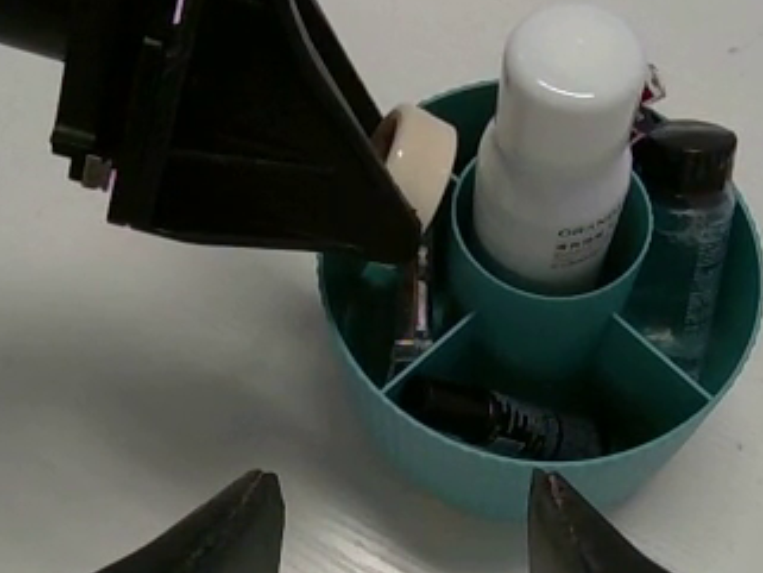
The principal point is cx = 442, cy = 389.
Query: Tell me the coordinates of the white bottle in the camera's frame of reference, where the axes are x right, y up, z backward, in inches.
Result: (1.1, 2.3, -9.4)
